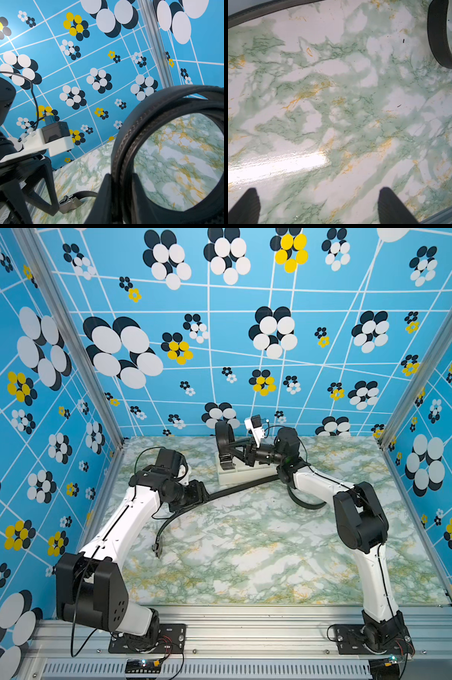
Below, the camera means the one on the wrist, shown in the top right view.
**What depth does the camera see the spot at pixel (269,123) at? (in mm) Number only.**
240

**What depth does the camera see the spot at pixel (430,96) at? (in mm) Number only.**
425

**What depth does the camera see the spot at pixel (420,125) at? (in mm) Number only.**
423

